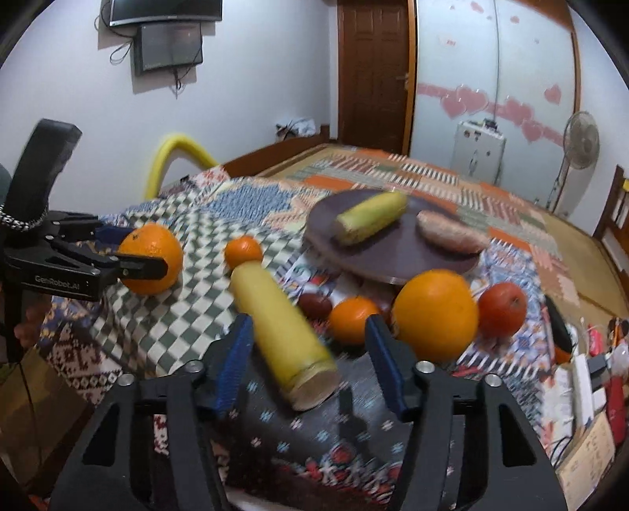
depth at the surface at (236, 446)	11.3 centimetres
lens-to-surface at (421, 426) distance	5.1 centimetres
farther of the dark red fruit at (314, 304) and the small tangerine at (243, 251)	the small tangerine
depth at the surface at (369, 282)	21.2 centimetres
the surface at (224, 90) distance from viewpoint	122.4 centimetres
the surface at (329, 314) camera distance	17.7 centimetres
the surface at (493, 224) camera range	66.0 centimetres
